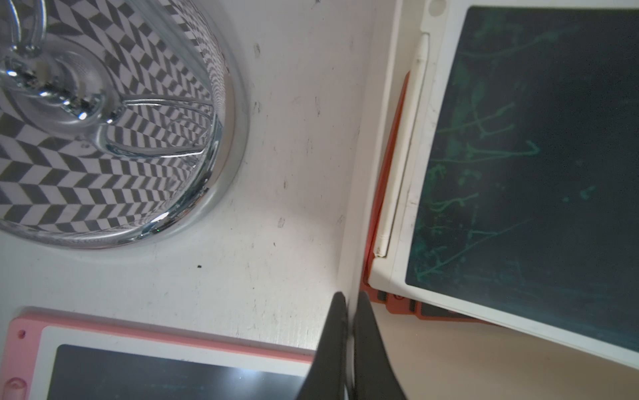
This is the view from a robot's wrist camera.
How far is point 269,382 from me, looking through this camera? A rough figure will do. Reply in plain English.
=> About 6 in.
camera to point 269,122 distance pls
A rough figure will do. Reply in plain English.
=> The depth is 6 in.
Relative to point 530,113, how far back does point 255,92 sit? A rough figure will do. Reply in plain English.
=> Point 255,92 is farther by 2 in.
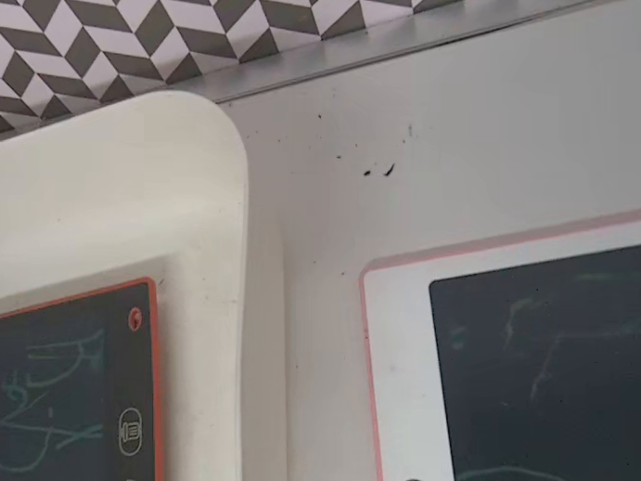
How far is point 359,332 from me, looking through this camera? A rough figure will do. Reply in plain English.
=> About 12 in.
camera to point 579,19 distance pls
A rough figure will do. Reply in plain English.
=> The depth is 14 in.
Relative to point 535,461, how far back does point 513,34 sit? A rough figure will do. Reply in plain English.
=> Point 513,34 is farther by 4 in.
